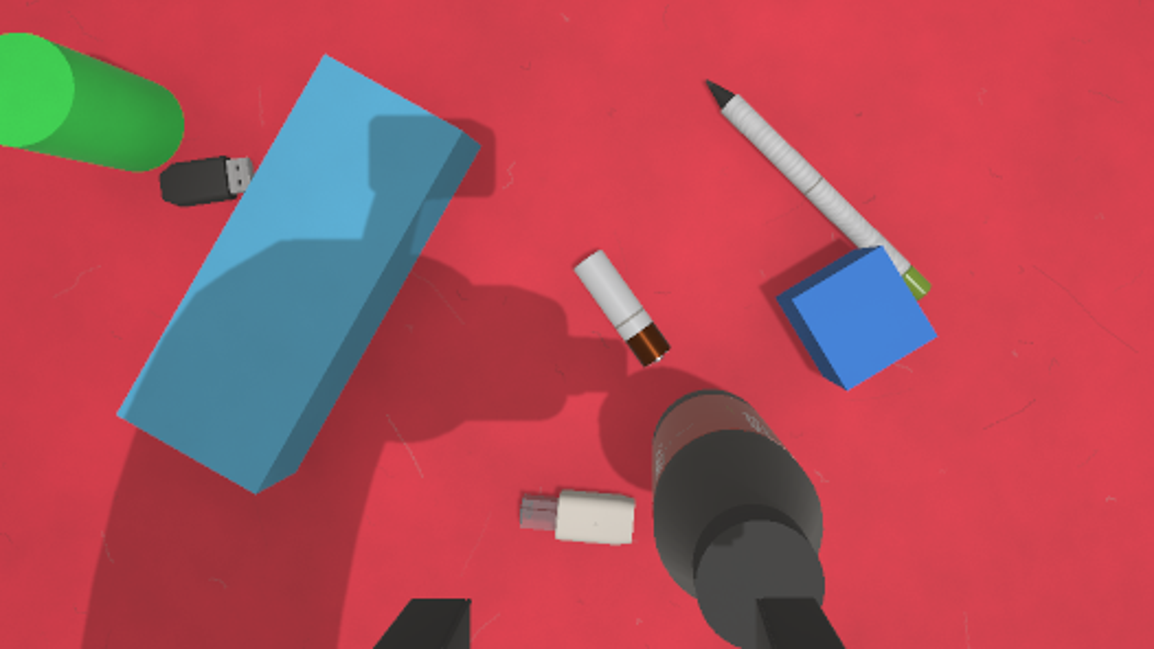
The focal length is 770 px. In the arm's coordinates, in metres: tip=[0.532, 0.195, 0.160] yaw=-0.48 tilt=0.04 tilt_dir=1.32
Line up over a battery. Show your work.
Battery: pixel (621, 308)
Spot straight below the gripper: (635, 418)
Gap right in the picture: about -0.005 m
Gap up in the picture: about 0.047 m
Picture right, in the arm's axes = (cos(yaw), sin(yaw)) = (cos(-0.48), sin(-0.48)) = (0.887, -0.462)
Picture up, in the arm's axes = (-sin(yaw), cos(yaw)) = (0.462, 0.887)
Move = gap right * picture right + gap up * picture up = -0.005 * (0.887, -0.462) + 0.047 * (0.462, 0.887) = (0.017, 0.044) m
Target = tip + move = (0.532, 0.195) + (0.017, 0.044) = (0.549, 0.239) m
Distance to move = sqrt(0.017^2 + 0.044^2) = 0.047 m
Already lined up (within 0.02 m)? 0.047 >= 0.02, so no
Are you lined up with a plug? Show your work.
Plug: pixel (580, 516)
Spot straight below the gripper: (635, 418)
Gap right in the picture: about -0.022 m
Gap up in the picture: about -0.036 m
Picture right, in the arm's axes = (cos(yaw), sin(yaw)) = (cos(-0.48), sin(-0.48)) = (0.887, -0.462)
Picture up, in the arm's axes = (-sin(yaw), cos(yaw)) = (0.462, 0.887)
Move = gap right * picture right + gap up * picture up = -0.022 * (0.887, -0.462) + (-0.036) * (0.462, 0.887) = (-0.036, -0.022) m
Target = tip + move = (0.532, 0.195) + (-0.036, -0.022) = (0.496, 0.173) m
Distance to move = sqrt((-0.036)^2 + (-0.022)^2) = 0.042 m
Lined up (within 0.02 m)? 0.042 >= 0.02, so no
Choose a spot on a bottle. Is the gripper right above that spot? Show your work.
Bottle: pixel (733, 509)
Spot straight below the gripper: (635, 418)
Gap right in the picture: about 0.026 m
Gap up in the picture: about 0.001 m
Picture right, in the arm's axes = (cos(yaw), sin(yaw)) = (cos(-0.48), sin(-0.48)) = (0.887, -0.462)
Picture up, in the arm's axes = (-sin(yaw), cos(yaw)) = (0.462, 0.887)
Move = gap right * picture right + gap up * picture up = 0.026 * (0.887, -0.462) + 0.001 * (0.462, 0.887) = (0.024, -0.011) m
Target = tip + move = (0.532, 0.195) + (0.024, -0.011) = (0.556, 0.184) m
Distance to move = sqrt(0.024^2 + (-0.011)^2) = 0.026 m
Lined up (within 0.02 m)? 0.026 >= 0.02, so no
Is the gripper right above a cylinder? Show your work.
Cylinder: pixel (69, 104)
Spot straight below the gripper: (635, 418)
Gap right in the picture: about -0.194 m
Gap up in the picture: about 0.118 m
Picture right, in the arm's axes = (cos(yaw), sin(yaw)) = (cos(-0.48), sin(-0.48)) = (0.887, -0.462)
Picture up, in the arm's axes = (-sin(yaw), cos(yaw)) = (0.462, 0.887)
Move = gap right * picture right + gap up * picture up = -0.194 * (0.887, -0.462) + 0.118 * (0.462, 0.887) = (-0.118, 0.194) m
Target = tip + move = (0.532, 0.195) + (-0.118, 0.194) = (0.414, 0.389) m
Distance to move = sqrt((-0.118)^2 + 0.194^2) = 0.227 m
Lined up (within 0.02 m)? 0.227 >= 0.02, so no
